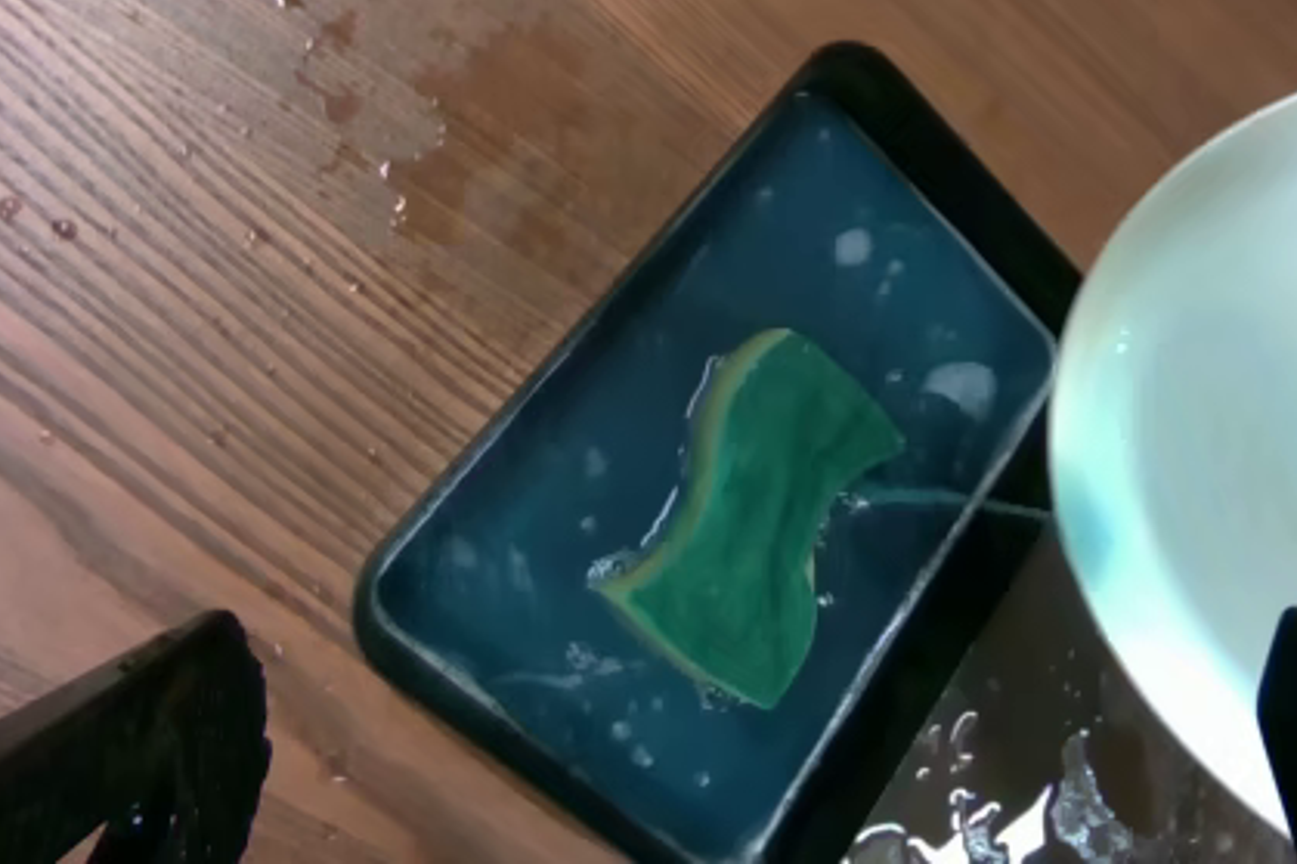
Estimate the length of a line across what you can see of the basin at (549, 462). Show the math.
Real size ≈ 29.6 cm
Edge pixels: (535, 785), (1032, 220)
Size in pixels = √((1032 − 535)² + (785 − 220)²) = 752 px
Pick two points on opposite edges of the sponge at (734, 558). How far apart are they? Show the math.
Real size ≈ 12.6 cm
Edge pixels: (676, 664), (841, 366)
Size in pixels = √((841 − 676)² + (664 − 366)²) = 341 px
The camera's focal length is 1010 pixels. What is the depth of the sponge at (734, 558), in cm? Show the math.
Distance = focal length × real size / size in pixels = 1010 × 12.6 / 341 = 37.3 cm
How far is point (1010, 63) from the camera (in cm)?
45.4
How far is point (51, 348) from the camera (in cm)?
28.9
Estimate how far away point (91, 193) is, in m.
0.298
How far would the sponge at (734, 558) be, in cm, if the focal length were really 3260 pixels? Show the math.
Distance = focal length × real size / size in pixels = 3260 × 12.6 / 341 = 120.5 cm
